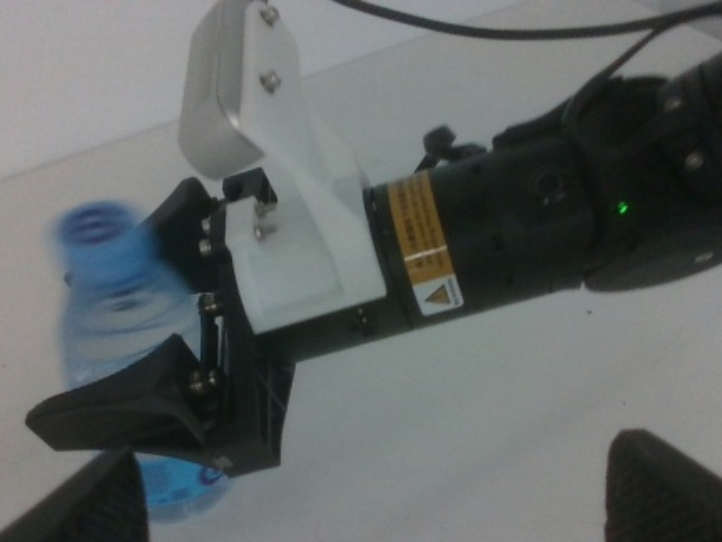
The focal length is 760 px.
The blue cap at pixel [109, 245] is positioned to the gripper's left.
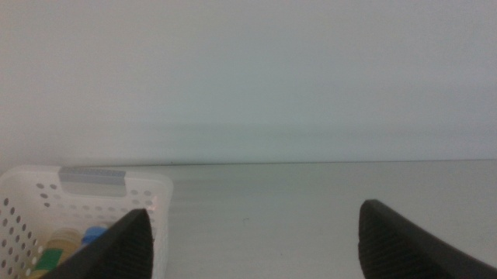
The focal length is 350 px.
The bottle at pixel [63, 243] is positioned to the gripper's left.
